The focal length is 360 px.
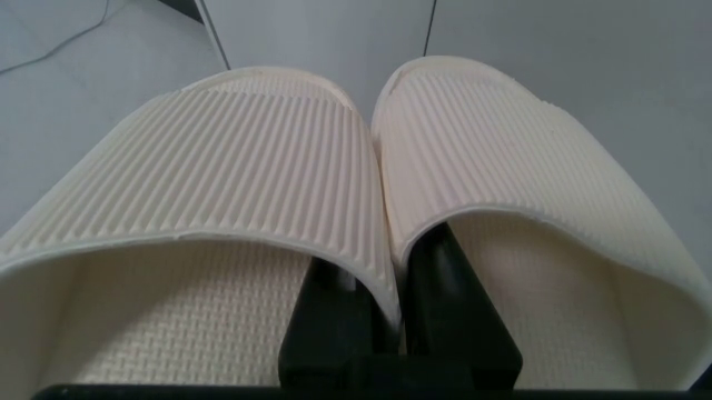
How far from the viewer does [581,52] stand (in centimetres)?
38.2

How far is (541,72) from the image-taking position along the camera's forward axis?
422 mm

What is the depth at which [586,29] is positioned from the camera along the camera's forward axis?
36.4cm

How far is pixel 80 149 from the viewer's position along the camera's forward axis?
832mm

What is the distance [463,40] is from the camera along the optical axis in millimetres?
444

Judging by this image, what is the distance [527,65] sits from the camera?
427 millimetres

